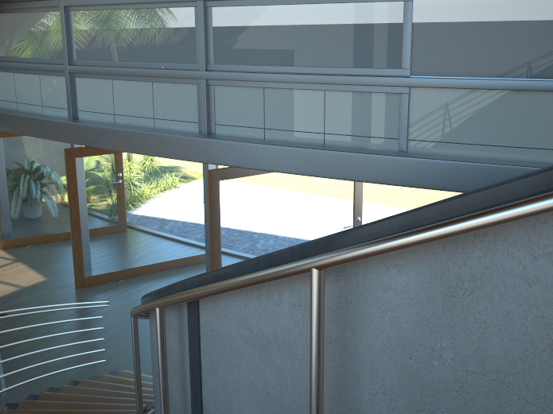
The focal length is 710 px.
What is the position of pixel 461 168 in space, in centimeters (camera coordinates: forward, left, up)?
(665, -171, 36)

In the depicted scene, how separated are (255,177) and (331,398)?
6174mm

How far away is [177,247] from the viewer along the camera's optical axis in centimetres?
1044

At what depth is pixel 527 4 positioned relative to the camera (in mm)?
6337

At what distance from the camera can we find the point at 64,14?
30.9 feet

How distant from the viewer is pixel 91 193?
9.53 meters

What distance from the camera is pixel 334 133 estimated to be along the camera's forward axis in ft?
24.6

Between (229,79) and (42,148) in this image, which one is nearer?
(229,79)

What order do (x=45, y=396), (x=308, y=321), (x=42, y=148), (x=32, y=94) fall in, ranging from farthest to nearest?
(x=42, y=148), (x=32, y=94), (x=45, y=396), (x=308, y=321)

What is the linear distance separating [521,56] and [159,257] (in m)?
5.90

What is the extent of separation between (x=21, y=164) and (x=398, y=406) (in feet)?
34.2

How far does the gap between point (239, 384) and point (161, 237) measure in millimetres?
7905

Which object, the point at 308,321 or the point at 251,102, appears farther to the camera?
the point at 251,102

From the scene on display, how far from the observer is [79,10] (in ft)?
30.4

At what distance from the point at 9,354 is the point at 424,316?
23.1 ft

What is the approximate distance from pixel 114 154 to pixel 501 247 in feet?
27.9

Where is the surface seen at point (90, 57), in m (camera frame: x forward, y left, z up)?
(9.35, 2.50, 2.01)

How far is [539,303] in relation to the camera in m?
1.57

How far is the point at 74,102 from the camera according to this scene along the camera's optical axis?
32.0ft

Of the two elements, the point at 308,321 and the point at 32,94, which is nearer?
the point at 308,321

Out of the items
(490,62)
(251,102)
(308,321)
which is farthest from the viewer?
(251,102)

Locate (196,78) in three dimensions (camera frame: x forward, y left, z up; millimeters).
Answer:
(8231, 945, 1514)

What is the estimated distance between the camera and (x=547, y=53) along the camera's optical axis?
6.36 meters
